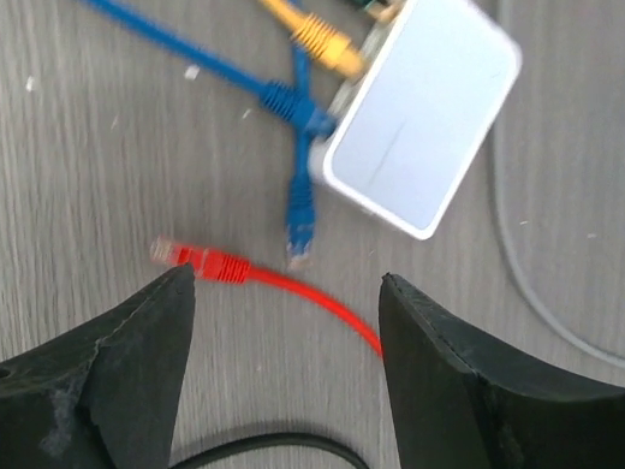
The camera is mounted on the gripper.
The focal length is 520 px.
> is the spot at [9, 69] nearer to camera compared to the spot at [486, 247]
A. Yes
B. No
A.
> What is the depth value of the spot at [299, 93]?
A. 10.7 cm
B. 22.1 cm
B.
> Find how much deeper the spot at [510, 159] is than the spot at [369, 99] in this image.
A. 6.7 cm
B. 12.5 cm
A.
